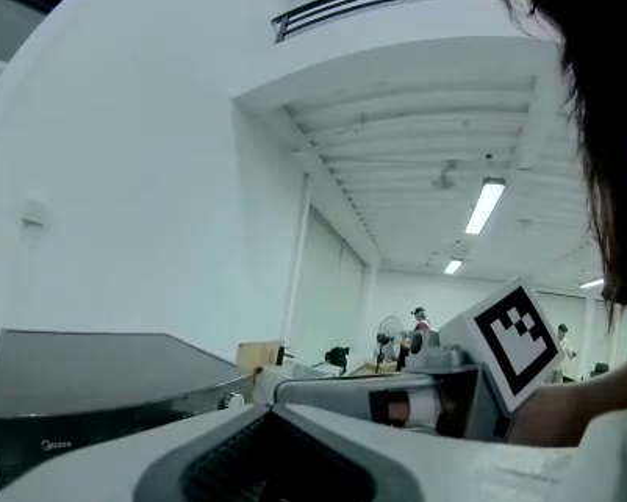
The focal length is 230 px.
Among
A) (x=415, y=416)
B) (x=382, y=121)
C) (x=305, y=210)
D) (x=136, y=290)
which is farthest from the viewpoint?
(x=305, y=210)

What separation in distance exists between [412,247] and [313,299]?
8.671 ft

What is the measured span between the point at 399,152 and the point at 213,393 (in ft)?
7.937

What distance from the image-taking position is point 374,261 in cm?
557.8

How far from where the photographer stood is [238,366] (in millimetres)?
588

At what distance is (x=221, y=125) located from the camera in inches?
53.88

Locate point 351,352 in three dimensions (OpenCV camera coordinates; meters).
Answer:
(0.856, 2.146, 4.778)

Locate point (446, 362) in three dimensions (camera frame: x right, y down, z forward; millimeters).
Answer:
(86, 66, 132)

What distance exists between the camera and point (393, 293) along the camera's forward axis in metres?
5.410

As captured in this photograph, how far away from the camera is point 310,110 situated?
74.00 inches

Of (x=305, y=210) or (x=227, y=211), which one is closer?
(x=227, y=211)

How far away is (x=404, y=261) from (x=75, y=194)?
19.009 feet

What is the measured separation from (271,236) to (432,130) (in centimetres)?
160.6

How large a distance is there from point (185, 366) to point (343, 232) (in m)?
3.502

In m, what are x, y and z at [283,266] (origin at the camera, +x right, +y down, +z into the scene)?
(-0.262, 0.138, 2.094)

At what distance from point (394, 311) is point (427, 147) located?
12.965ft

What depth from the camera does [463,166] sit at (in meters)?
2.143

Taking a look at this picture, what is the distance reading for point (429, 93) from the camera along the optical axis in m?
1.511

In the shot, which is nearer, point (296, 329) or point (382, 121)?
point (382, 121)

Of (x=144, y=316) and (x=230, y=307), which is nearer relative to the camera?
(x=144, y=316)

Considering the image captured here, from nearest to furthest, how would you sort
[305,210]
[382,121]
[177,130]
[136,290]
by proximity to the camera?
1. [136,290]
2. [177,130]
3. [382,121]
4. [305,210]

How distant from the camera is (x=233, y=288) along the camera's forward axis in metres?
1.491

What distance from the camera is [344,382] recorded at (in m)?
0.128
